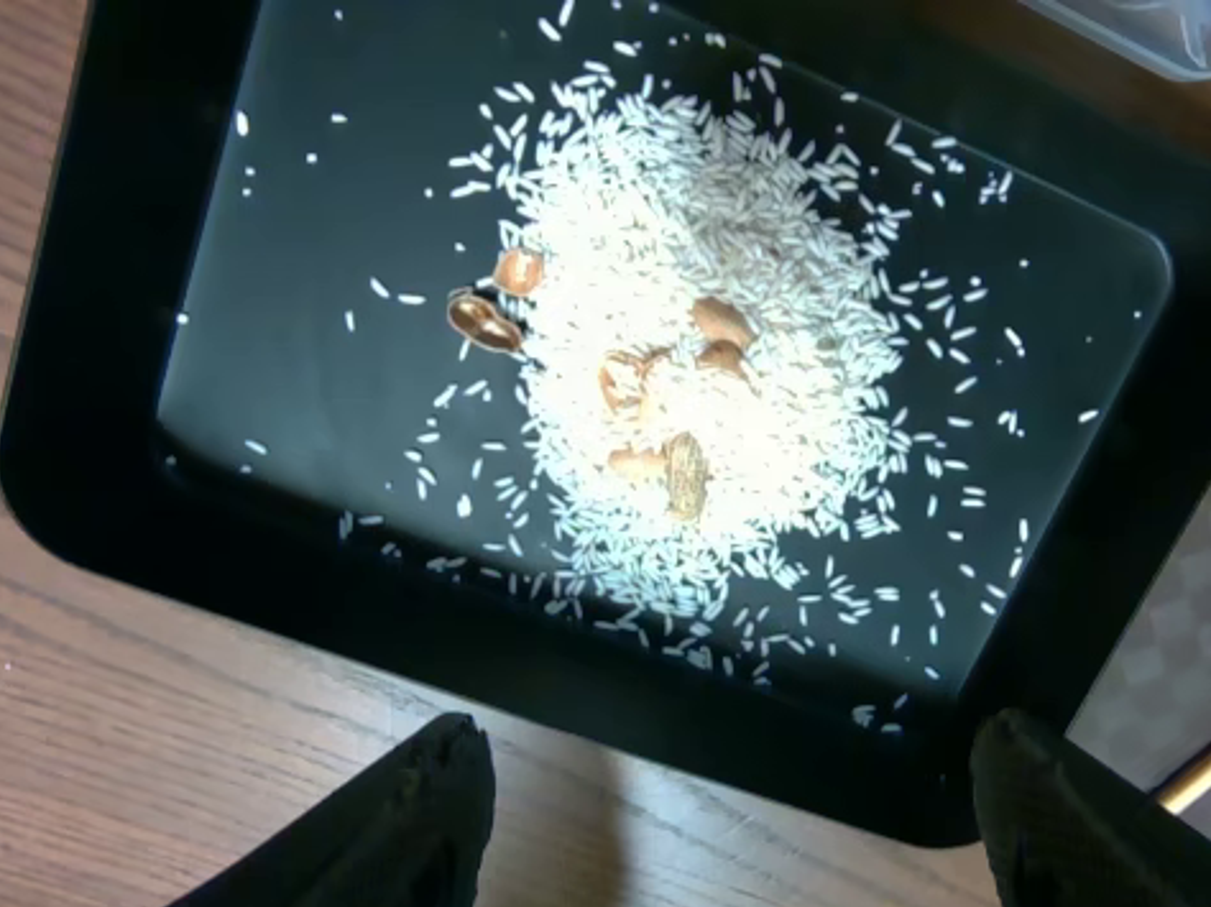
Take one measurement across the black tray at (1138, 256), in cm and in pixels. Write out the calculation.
Real span: about 27.5 cm
Edges: (63, 152), (1180, 524)
Span in pixels = sqrt((1180 - 63)^2 + (524 - 152)^2) = 1177 px
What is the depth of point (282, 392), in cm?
22.6
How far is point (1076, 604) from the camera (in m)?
0.233
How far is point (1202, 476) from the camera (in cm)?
20.6
